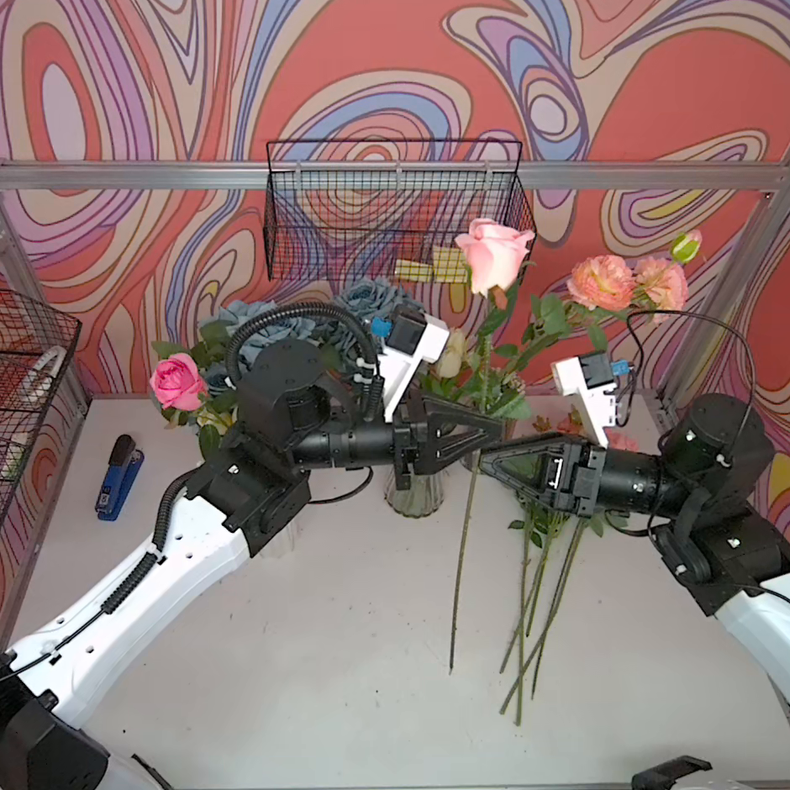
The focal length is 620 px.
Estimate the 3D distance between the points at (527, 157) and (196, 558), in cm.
80.0
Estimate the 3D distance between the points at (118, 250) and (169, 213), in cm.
11.5
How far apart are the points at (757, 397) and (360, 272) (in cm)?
69.3
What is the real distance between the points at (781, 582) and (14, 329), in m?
1.060
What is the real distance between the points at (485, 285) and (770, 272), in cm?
78.3
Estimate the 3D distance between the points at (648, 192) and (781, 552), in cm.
68.0
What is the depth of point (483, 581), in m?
0.969
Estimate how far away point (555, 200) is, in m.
0.979
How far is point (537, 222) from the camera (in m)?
1.002
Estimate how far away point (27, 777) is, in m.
0.395
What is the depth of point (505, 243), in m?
0.462
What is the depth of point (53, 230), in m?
0.984
